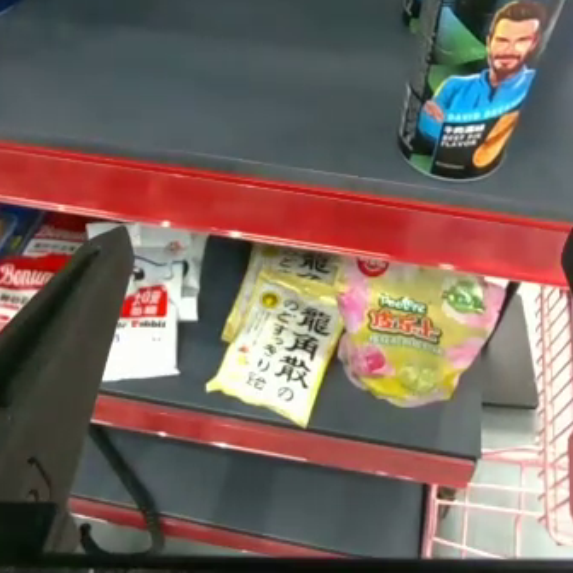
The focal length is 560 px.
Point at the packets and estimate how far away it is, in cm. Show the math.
Location: (304, 328)
Edges: (257, 404), (299, 291)
Apparent size = sqrt((299 - 257)^2 + (404 - 291)^2) = 121 px
True size: about 16.0 cm
Distance from the camera = focal length * true size / apparent size = 560 * 16.0 / 121 = 74.0 cm
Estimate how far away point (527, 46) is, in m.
0.26
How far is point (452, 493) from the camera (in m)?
1.03
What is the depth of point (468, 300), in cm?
56.5
